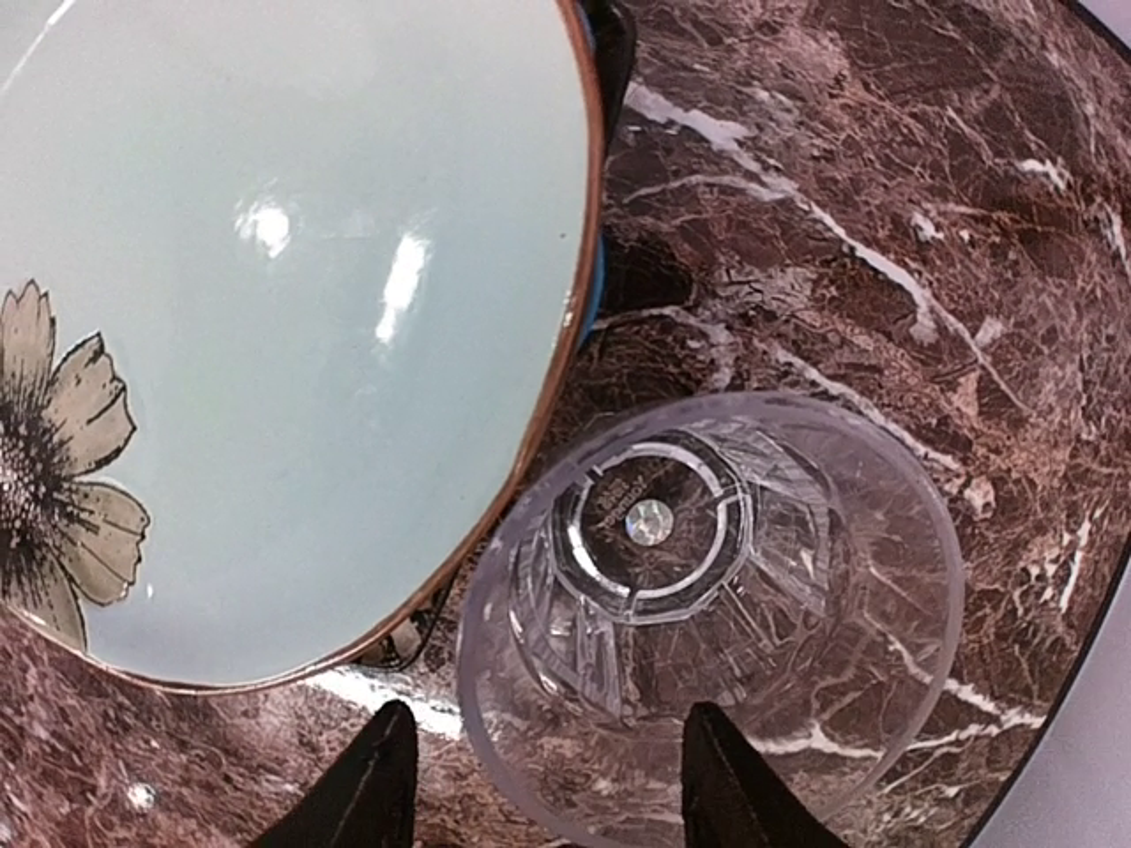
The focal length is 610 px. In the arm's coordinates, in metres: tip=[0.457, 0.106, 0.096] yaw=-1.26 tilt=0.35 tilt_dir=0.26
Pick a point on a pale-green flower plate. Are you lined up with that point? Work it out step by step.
Pale-green flower plate: at (265, 299)
Going straight down, the gripper lands at: (547, 578)
Error right in the image ≈ -0.052 m
Error up in the image ≈ 0.074 m
Image right, in the arm's axes = (cos(yaw), sin(yaw)) = (cos(-1.26), sin(-1.26)) = (0.306, -0.952)
Image up, in the arm's axes = (-sin(yaw), cos(yaw)) = (0.952, 0.306)
Move = error right * image right + error up * image up = -0.052 * (0.306, -0.952) + 0.074 * (0.952, 0.306) = (0.055, 0.072) m
New position = tip + move = (0.457, 0.106) + (0.055, 0.072) = (0.512, 0.178) m
Length of the move = sqrt(0.055^2 + 0.072^2) = 0.091 m
Lined up (within 0.02 m)? 0.091 >= 0.02, so no
